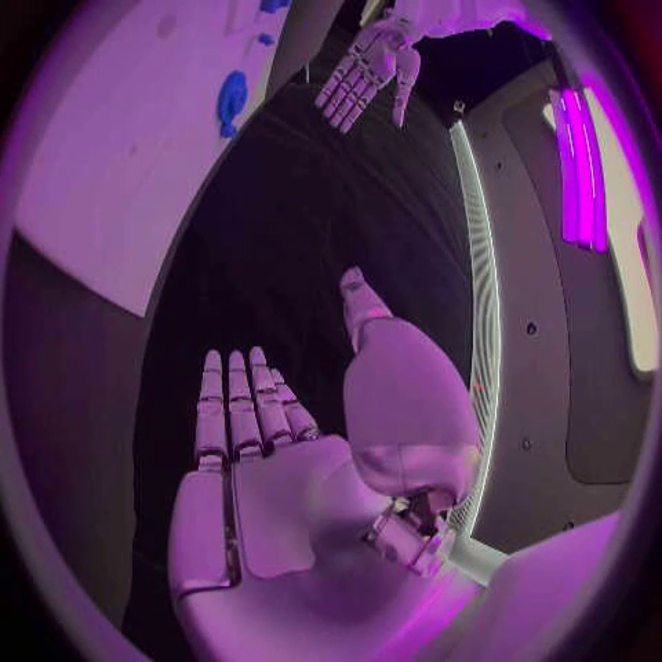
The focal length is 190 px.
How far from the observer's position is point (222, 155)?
22.3 cm
